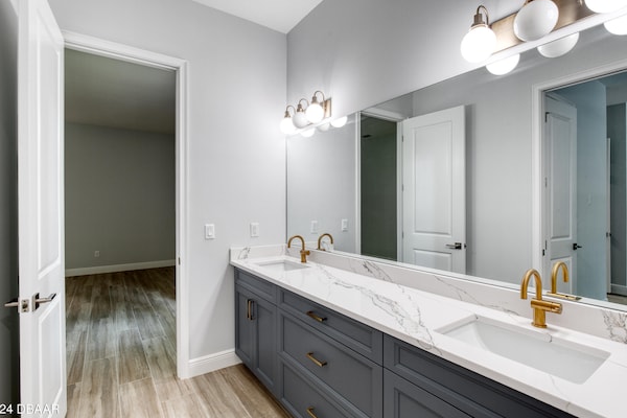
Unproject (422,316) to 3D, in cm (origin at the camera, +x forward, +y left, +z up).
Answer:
(130, -44, -43)

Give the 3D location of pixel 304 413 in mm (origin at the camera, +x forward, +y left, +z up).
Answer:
(1693, 47, -1067)

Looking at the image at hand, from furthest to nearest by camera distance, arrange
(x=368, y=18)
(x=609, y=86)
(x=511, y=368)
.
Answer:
(x=368, y=18) > (x=609, y=86) > (x=511, y=368)

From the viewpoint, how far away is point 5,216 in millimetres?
1455

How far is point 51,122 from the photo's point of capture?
1.59 metres

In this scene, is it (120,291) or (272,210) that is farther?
(120,291)

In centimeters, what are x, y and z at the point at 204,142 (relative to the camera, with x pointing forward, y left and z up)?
(241, 82, 50)

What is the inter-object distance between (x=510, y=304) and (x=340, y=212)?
51.2 inches

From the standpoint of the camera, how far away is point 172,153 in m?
6.65

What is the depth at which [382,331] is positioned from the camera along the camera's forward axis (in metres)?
1.21

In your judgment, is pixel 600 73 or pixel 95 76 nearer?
pixel 600 73

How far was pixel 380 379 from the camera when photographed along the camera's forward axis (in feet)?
4.03

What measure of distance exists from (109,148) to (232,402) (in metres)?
5.65

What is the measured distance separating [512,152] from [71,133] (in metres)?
6.75

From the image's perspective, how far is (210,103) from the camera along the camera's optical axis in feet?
8.00

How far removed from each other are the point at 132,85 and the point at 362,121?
3.43 m

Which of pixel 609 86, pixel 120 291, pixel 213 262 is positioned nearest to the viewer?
pixel 609 86

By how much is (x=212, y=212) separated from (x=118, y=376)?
4.52 ft

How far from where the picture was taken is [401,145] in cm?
188

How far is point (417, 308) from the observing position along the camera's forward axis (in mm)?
1393

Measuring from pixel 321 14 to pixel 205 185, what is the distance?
61.8 inches

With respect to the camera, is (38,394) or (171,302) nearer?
(38,394)

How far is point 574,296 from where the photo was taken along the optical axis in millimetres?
1187
